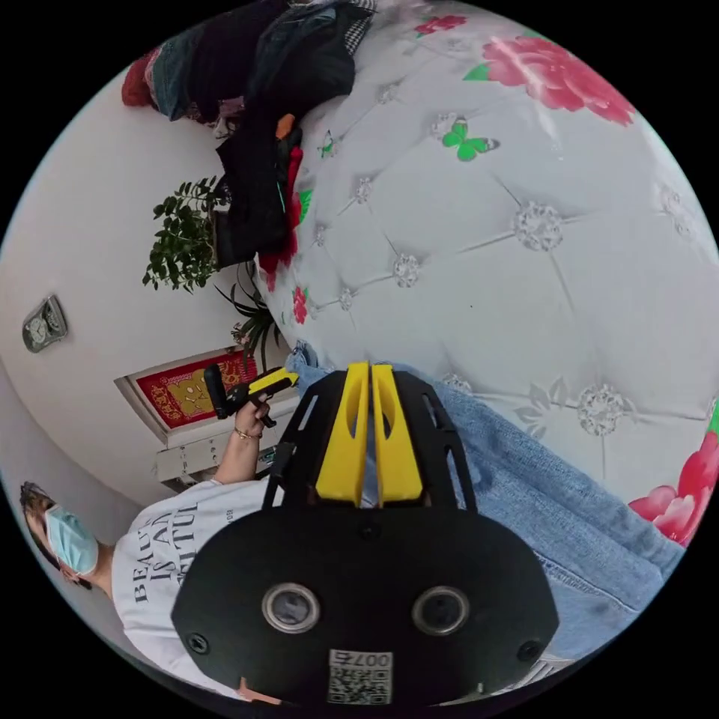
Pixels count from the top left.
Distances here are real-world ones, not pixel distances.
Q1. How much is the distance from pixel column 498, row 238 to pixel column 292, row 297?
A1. about 40.6 cm

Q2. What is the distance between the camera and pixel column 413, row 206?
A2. about 13.6 cm

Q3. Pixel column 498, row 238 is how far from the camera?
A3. about 9.5 cm

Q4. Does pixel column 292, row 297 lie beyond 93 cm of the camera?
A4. no

